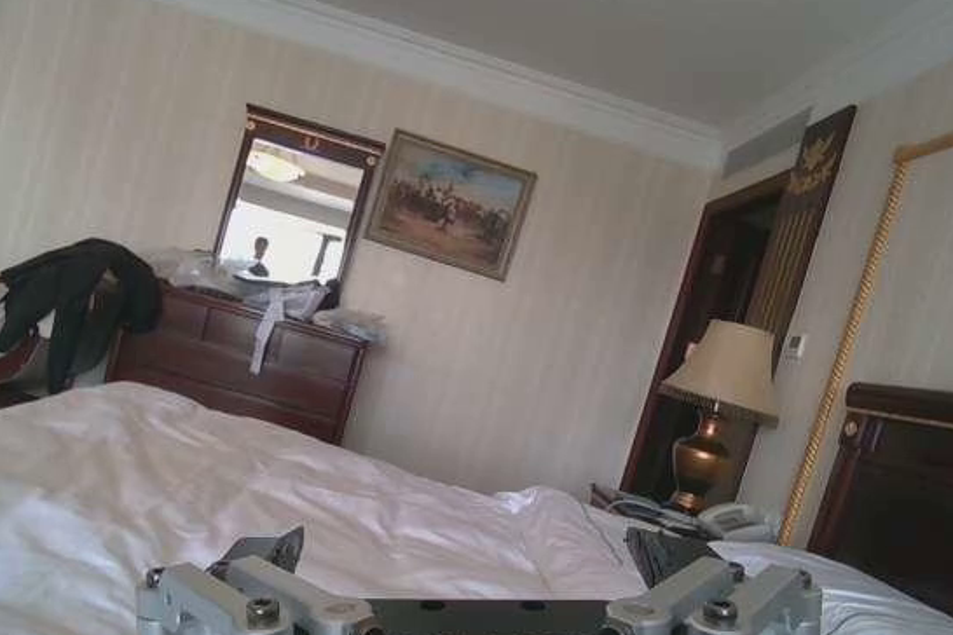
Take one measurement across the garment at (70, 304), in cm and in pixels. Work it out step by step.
Real span ≈ 50.2 cm
Endpoints: (37, 256), (103, 353)
Span in pixels = √((103 - 37)² + (353 - 256)²) = 117 px
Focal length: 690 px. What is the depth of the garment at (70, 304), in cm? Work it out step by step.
Depth = focal length × real span / span in pixels = 690 × 50.2 / 117 = 296.1 cm
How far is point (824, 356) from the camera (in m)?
2.40
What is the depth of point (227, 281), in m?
3.36
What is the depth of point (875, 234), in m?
2.29
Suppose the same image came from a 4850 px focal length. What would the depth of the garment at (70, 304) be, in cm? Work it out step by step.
Depth = focal length × real span / span in pixels = 4850 × 50.2 / 117 = 2080.9 cm
